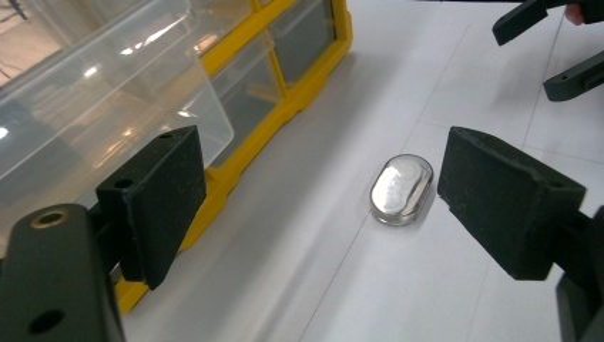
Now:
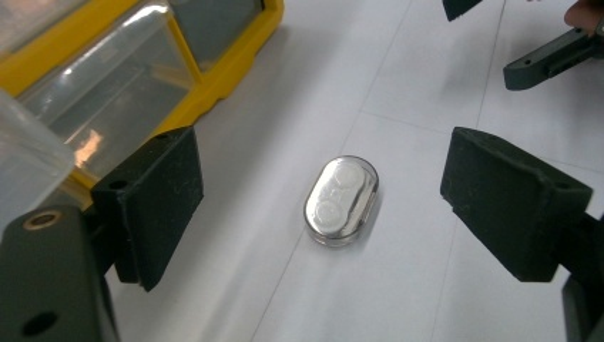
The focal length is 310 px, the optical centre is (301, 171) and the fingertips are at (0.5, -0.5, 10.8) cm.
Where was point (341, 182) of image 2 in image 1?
[401, 174]
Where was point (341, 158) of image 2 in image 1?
[401, 157]
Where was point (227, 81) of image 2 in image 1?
[305, 97]
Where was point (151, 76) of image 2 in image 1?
[246, 92]
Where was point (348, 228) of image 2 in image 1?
[407, 210]
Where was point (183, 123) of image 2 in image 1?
[270, 129]
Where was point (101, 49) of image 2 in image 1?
[229, 70]
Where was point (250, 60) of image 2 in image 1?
[323, 80]
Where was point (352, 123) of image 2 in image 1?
[411, 130]
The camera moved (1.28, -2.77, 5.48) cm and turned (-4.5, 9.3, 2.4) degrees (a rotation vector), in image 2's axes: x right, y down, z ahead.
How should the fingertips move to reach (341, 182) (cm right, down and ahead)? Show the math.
In image 1: (401, 174)
Lens distortion: small
With the camera's turn undone = (401, 174) rotated by (4.5, -9.3, -2.4) degrees = (347, 147)
Disparity in y = 147 - 182 = -35 px
Pixels from centre = 147 - 171 = -24 px
Depth = (focal length * move down - pixels from centre * move ahead) / disparity = (310 * (-2.77) - (-24) * 5.48) / (-35) = (-858.7 - (-131.52)) / (-35) = -727.18 / (-35) = 20.8 cm
Right of the camera = (x - centre x) * depth / focal length = (341 - 301) * 20.8 / 310 = 2.7 cm
Down from the camera = (y - centre y) * depth / focal length = (182 - 171) * 20.8 / 310 = 0.7 cm
Offset = (right, down, depth) - fingertips = (2.7, 0.7, 20.8) - (0.5, -0.5, 10.8) = (2.2, 1.2, 10.0) cm
Would closing now pinch that exact spot? no
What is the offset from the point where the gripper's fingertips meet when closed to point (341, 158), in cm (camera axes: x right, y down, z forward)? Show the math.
In image 1: (401, 157)
Lens distortion: small
With the camera's turn undone = (401, 157) rotated by (4.5, -9.3, -2.4) degrees = (347, 130)
Disparity in y = 130 - 158 = -28 px
Pixels from centre = 130 - 171 = -41 px
Depth = (focal length * move down - pixels from centre * move ahead) / disparity = (310 * (-2.77) - (-41) * 5.48) / (-28) = (-858.7 - (-224.68)) / (-28) = -634.02 / (-28) = 22.6 cm
Right of the camera = (x - centre x) * depth / focal length = (341 - 301) * 22.6 / 310 = 2.9 cm
Down from the camera = (y - centre y) * depth / focal length = (158 - 171) * 22.6 / 310 = -0.9 cm
Offset = (right, down, depth) - fingertips = (2.9, -0.9, 22.6) - (0.5, -0.5, 10.8) = (2.4, -0.4, 11.8) cm
Would closing now pinch that exact spot? no
